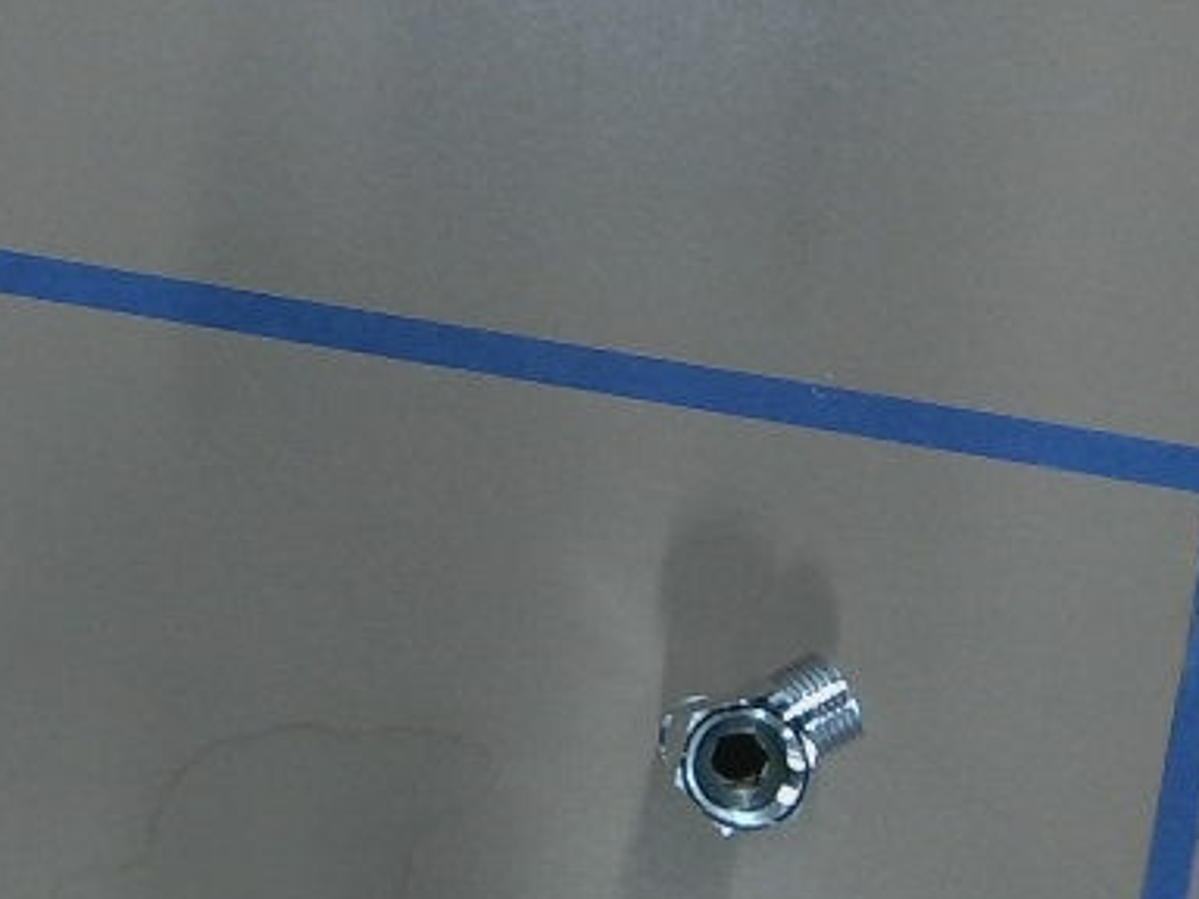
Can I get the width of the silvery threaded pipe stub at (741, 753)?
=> 0.025 meters
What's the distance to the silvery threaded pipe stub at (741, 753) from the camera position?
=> 0.287 meters
